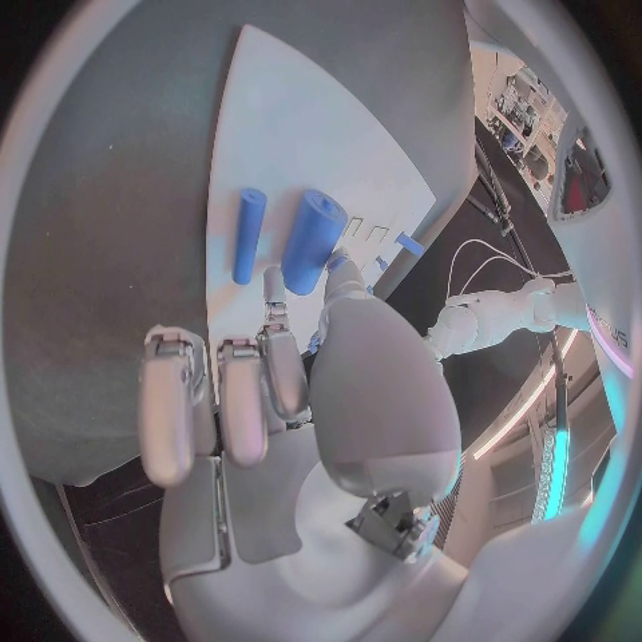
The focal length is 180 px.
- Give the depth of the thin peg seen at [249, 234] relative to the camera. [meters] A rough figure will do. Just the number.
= 0.09
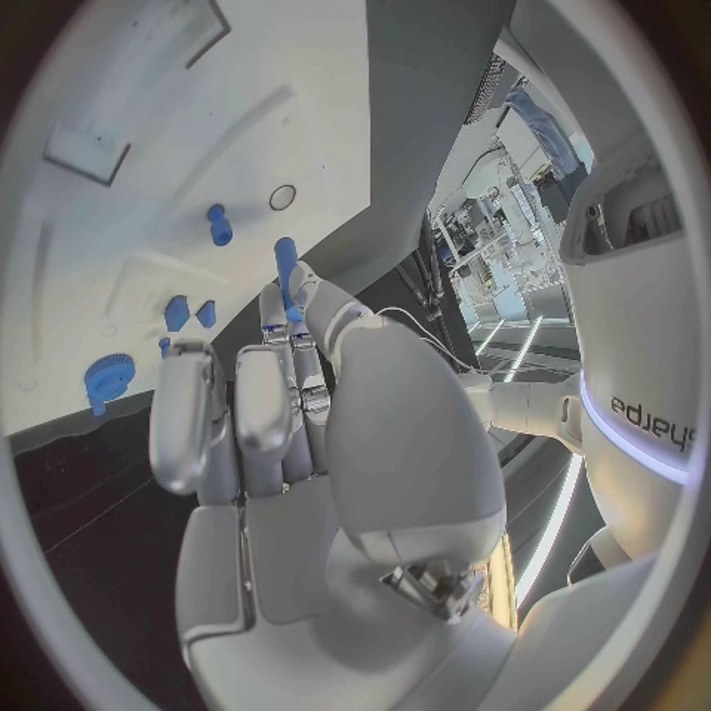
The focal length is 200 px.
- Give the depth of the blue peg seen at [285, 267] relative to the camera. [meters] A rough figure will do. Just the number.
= 0.13
